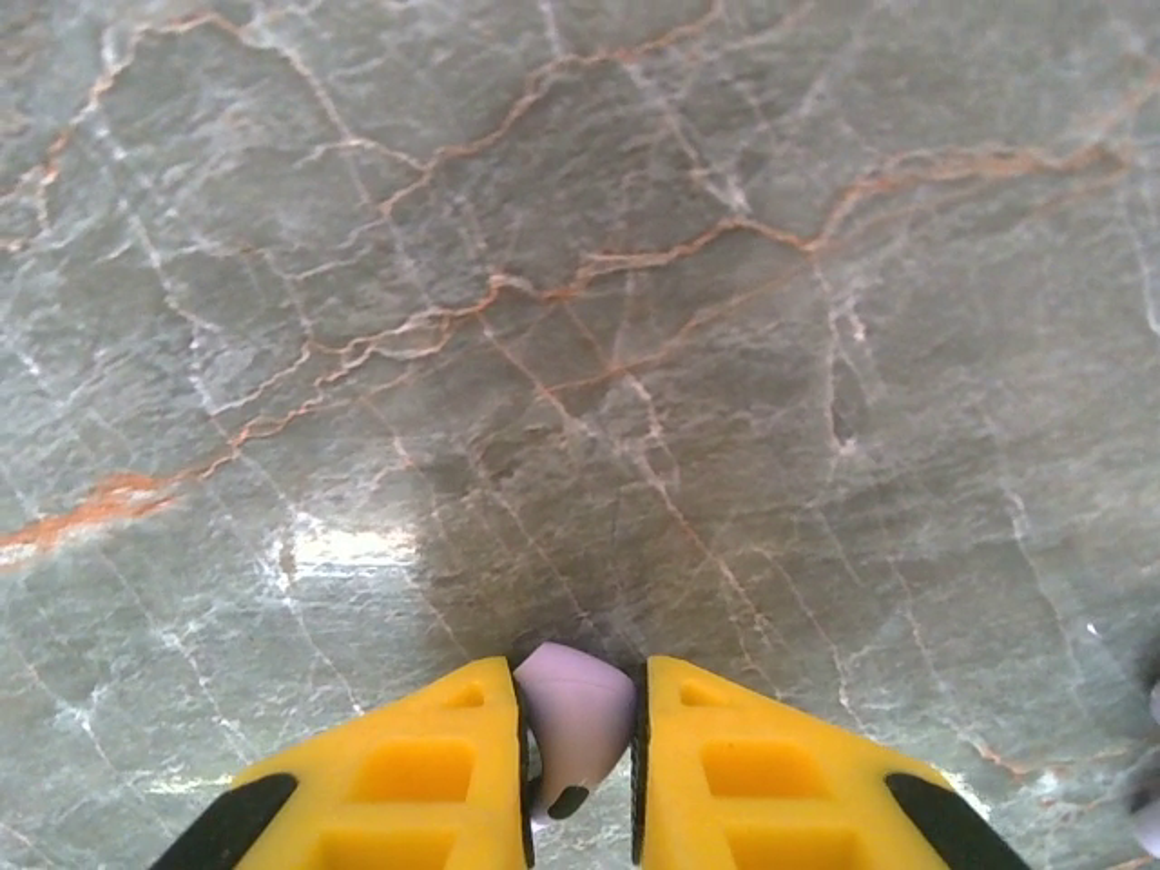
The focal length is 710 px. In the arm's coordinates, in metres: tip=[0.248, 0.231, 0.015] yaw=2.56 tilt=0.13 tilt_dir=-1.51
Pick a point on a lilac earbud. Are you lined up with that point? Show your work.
Lilac earbud: pixel (582, 702)
Spot straight below the gripper: (590, 695)
Offset right in the picture ≈ 0.000 m
Offset up in the picture ≈ 0.006 m
Picture right, in the arm's axes = (cos(yaw), sin(yaw)) = (cos(2.56), sin(2.56)) = (-0.836, 0.549)
Picture up, in the arm's axes = (-sin(yaw), cos(yaw)) = (-0.549, -0.836)
Move = offset right × picture right + offset up × picture up = 0.000 × (-0.836, 0.549) + 0.006 × (-0.549, -0.836) = (-0.003, -0.005) m
Target = tip + move = (0.248, 0.231) + (-0.003, -0.005) = (0.245, 0.226) m
Distance to move = √((-0.003)² + (-0.005)²) = 0.006 m
Lined up (within 0.02 m)? 0.006 < 0.02, so yes
